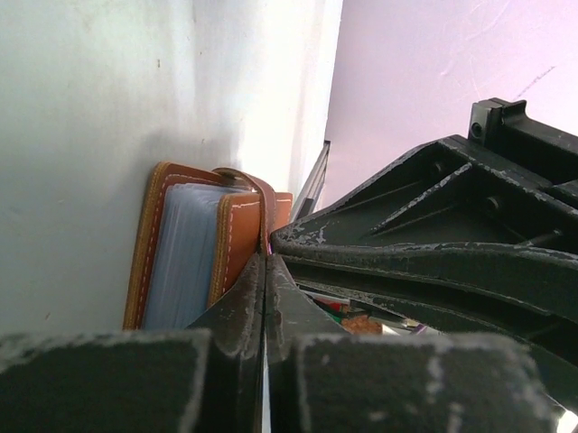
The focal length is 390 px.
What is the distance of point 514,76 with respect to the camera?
584mm

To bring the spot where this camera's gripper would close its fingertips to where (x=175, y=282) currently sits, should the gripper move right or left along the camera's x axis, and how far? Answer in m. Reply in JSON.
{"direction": "left", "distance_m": 0.024}

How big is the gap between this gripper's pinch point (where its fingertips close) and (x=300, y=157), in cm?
26.8

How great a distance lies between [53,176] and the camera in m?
0.075

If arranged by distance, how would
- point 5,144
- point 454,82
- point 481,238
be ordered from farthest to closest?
point 454,82 > point 481,238 > point 5,144

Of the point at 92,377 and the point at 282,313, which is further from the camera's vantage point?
the point at 282,313

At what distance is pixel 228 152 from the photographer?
17.7 cm

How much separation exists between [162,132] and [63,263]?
4.9 centimetres

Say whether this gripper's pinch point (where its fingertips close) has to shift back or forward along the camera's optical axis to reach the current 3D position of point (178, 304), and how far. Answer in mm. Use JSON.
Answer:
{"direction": "back", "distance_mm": 36}

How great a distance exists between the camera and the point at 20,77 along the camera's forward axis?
6.3cm

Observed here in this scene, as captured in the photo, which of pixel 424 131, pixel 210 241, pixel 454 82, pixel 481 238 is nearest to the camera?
pixel 210 241

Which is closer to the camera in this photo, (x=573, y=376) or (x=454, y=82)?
(x=573, y=376)

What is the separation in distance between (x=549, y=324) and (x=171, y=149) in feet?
0.425

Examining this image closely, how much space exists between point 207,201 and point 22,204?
0.161ft

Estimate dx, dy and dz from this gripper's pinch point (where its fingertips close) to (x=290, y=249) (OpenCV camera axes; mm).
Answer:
(10, -6, 3)

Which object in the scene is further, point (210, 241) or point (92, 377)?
point (210, 241)

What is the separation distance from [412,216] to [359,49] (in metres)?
0.530

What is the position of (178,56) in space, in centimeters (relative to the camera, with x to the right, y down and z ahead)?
(-3.4, -4.9, 11.6)

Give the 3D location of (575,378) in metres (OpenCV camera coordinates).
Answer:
(0.084, 0.048, 0.117)

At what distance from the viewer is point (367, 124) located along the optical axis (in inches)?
25.93

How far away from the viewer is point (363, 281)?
14.7 cm

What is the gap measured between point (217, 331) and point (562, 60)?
67.5 cm

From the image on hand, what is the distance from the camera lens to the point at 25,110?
0.215ft

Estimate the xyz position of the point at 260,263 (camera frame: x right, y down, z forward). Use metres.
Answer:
(-0.010, 0.016, 0.133)

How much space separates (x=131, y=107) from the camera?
9.7 centimetres

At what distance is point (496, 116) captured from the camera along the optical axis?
15.5 centimetres
